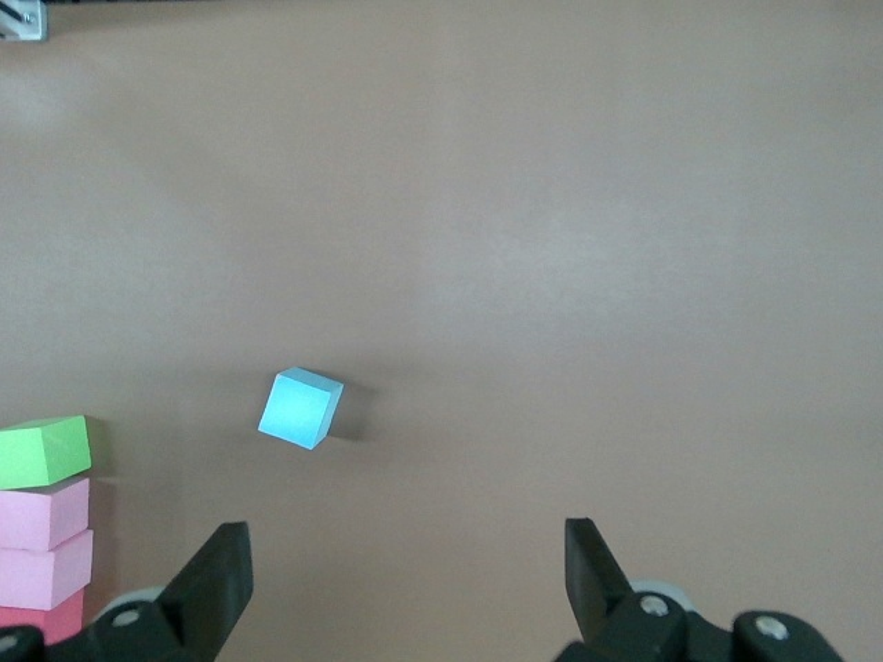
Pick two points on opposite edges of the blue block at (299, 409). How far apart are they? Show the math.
Physical size ≈ 7.3 cm
Edge pixels: (288, 440), (313, 373)
Apparent size = √((313 − 288)² + (440 − 373)²) = 72 px
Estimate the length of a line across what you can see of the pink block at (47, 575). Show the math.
Physical size ≈ 6.1 cm
Edge pixels: (42, 552), (55, 608)
Apparent size = √((55 − 42)² + (608 − 552)²) = 57 px
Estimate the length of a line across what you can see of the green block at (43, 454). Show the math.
Physical size ≈ 6.7 cm
Edge pixels: (40, 421), (46, 486)
Apparent size = √((46 − 40)² + (486 − 421)²) = 65 px
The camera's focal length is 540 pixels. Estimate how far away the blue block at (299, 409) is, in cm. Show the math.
Depth = focal length × physical size / apparent size = 540 × 7.3 / 72 = 54.8 cm
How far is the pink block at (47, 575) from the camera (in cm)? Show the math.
Depth = focal length × physical size / apparent size = 540 × 6.1 / 57 = 57.8 cm
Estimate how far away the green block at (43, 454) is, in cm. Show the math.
Depth = focal length × physical size / apparent size = 540 × 6.7 / 65 = 55.7 cm
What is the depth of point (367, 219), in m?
0.58
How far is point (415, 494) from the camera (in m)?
0.59
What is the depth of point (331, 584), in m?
0.60
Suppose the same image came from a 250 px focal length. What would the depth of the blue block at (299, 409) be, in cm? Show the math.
Depth = focal length × physical size / apparent size = 250 × 7.3 / 72 = 25.3 cm
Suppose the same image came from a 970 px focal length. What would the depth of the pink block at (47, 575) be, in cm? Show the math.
Depth = focal length × physical size / apparent size = 970 × 6.1 / 57 = 103.8 cm
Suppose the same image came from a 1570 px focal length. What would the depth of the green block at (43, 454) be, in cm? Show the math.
Depth = focal length × physical size / apparent size = 1570 × 6.7 / 65 = 161.8 cm
